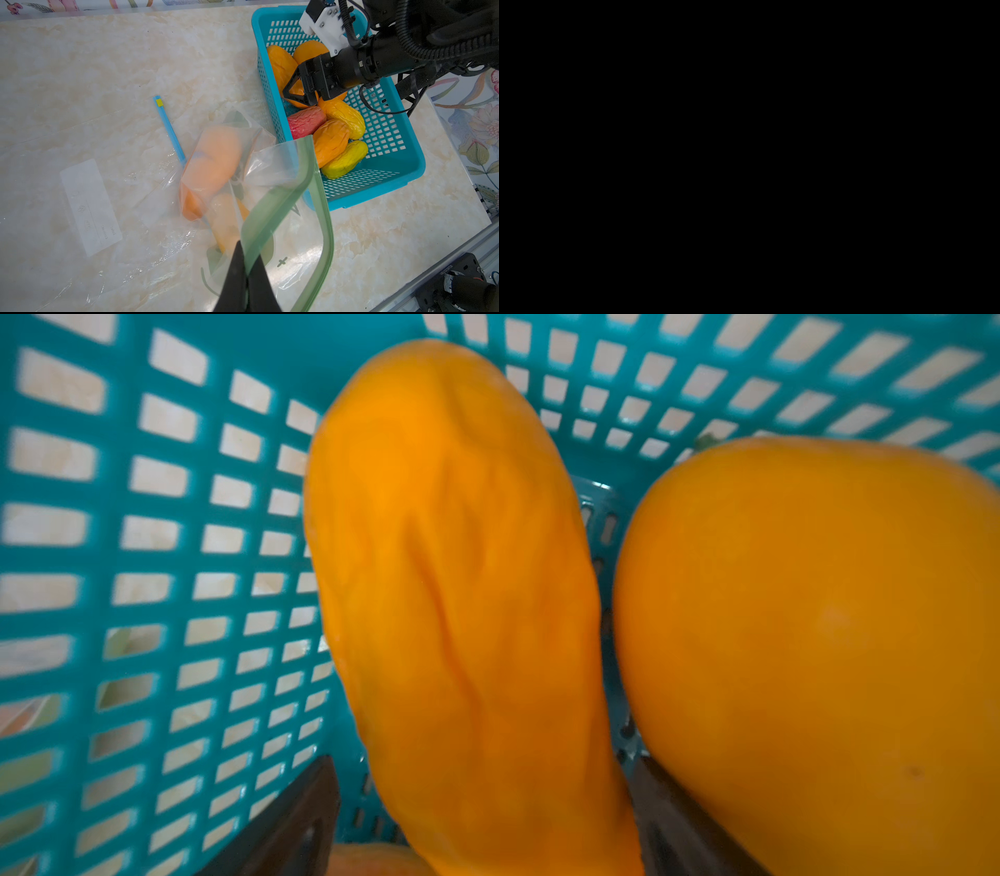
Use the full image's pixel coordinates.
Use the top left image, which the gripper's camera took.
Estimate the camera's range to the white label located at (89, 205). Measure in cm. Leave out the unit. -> 28.3
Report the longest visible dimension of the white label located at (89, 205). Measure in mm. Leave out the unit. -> 136
